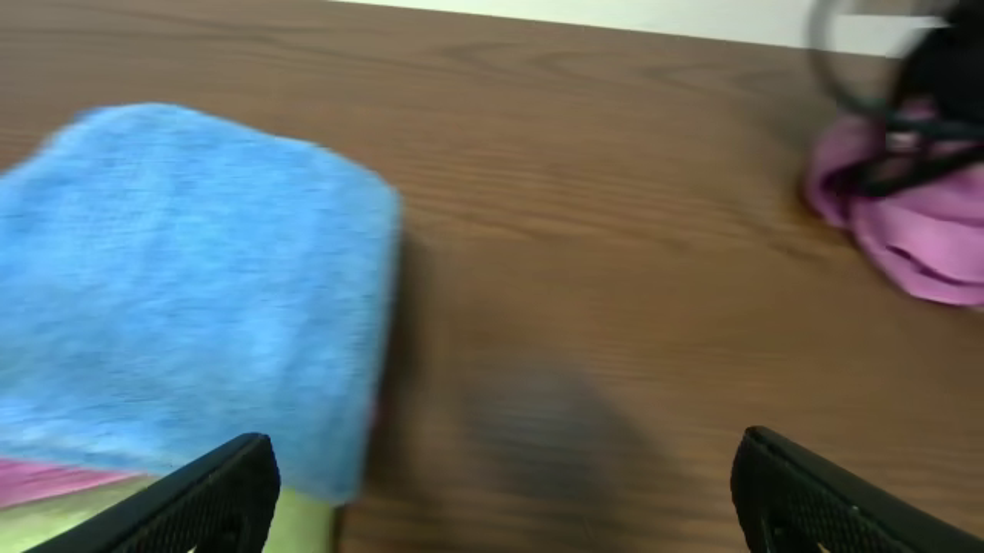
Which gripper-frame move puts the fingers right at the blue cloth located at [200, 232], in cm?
10cm left, 1cm up and 9cm forward
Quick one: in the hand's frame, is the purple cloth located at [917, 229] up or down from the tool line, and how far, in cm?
4cm down
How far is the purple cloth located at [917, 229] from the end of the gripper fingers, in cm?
36cm
